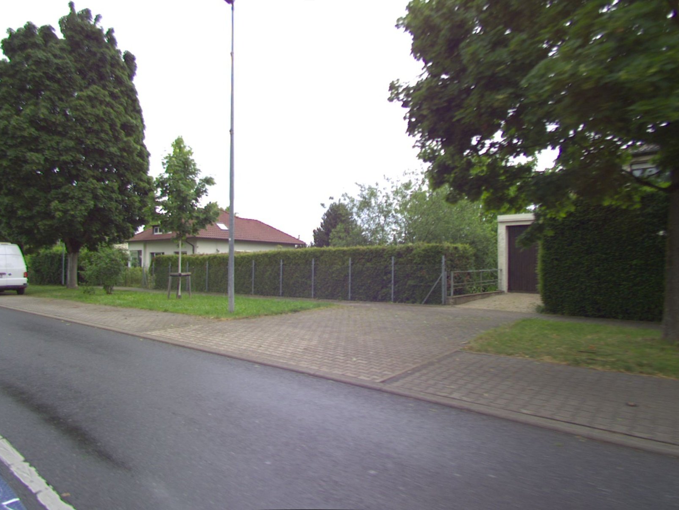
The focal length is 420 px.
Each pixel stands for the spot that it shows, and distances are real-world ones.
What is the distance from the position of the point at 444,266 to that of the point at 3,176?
66.9 feet

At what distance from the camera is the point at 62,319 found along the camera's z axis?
34.8ft

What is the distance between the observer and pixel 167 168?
581 inches

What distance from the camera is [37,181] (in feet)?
63.9

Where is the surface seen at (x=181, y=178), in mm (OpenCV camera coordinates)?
(-5778, -2717, 15111)

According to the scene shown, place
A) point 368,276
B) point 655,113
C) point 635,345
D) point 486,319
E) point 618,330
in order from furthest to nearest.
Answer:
1. point 368,276
2. point 486,319
3. point 618,330
4. point 635,345
5. point 655,113

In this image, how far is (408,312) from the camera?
38.2 ft

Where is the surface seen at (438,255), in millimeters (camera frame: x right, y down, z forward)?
(3094, 21, 13627)

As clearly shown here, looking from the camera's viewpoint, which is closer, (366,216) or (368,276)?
(368,276)

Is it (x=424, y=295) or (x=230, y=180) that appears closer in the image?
(x=230, y=180)

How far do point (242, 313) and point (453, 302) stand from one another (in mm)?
6368

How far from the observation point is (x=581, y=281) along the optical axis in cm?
1067

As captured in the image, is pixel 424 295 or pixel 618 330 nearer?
pixel 618 330

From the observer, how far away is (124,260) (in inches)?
745

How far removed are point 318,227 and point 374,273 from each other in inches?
2072

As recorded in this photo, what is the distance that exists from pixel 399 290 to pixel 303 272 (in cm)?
460

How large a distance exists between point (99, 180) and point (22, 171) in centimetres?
478

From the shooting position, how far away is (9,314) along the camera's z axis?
12192 millimetres

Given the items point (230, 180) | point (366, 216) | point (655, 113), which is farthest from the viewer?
point (366, 216)

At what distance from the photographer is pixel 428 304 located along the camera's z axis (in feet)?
44.2

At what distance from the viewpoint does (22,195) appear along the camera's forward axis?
72.2 feet

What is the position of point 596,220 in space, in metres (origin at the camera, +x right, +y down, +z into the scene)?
(6.06, -0.79, 10.44)

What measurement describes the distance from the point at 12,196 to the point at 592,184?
23935 millimetres
